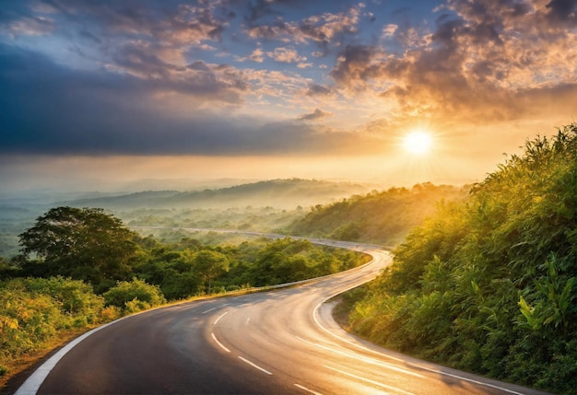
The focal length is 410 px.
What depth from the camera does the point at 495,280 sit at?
1348 centimetres

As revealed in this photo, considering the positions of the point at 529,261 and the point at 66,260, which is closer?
the point at 529,261

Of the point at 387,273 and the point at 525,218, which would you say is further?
the point at 387,273

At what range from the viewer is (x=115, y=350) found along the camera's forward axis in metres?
13.2

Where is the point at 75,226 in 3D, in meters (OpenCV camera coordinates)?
(-24.39, 3.37, 46.50)

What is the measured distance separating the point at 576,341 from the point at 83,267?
44.0m

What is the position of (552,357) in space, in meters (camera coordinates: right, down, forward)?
(6.87, 4.17, 10.58)

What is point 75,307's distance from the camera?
21734 millimetres

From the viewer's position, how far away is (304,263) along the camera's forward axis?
5238 centimetres

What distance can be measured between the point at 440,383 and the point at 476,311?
4586 mm

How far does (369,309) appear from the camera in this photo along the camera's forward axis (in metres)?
21.9

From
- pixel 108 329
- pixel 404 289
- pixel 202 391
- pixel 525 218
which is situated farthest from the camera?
pixel 404 289

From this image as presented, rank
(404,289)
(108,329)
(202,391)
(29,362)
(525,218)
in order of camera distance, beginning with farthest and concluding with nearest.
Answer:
(404,289), (108,329), (525,218), (29,362), (202,391)

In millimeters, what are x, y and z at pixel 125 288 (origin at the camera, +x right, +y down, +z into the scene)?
(-12133, 6806, 30344)

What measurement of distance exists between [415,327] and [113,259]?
3940 cm

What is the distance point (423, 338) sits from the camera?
1562 cm

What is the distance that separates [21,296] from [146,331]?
6.07 meters

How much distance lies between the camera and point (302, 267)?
171 ft

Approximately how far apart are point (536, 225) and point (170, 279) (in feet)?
130

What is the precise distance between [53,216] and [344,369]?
44845 millimetres

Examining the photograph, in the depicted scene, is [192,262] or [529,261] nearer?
[529,261]

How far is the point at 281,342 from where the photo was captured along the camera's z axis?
1677cm

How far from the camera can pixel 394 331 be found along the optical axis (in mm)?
17266
